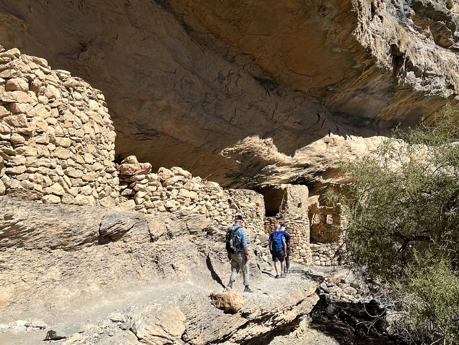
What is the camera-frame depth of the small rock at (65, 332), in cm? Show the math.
Edge pixels: (46, 334), (84, 327)
Actual size parallel to the image plane: about 32.2 cm
Size in pixels = sqrt((84 - 46)^2 + (334 - 327)^2) = 39 px
Focal length: about 350 px
Distance from the camera = focal length * actual size / size in pixels = 350 * 32.2 / 39 = 289.0 cm
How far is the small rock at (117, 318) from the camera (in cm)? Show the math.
Edge pixels: (107, 316), (126, 318)
Actual size parallel to the image plane: about 18.8 cm
Size in pixels = sqrt((126 - 107)^2 + (318 - 316)^2) = 19 px
Distance from the camera = focal length * actual size / size in pixels = 350 * 18.8 / 19 = 346.3 cm
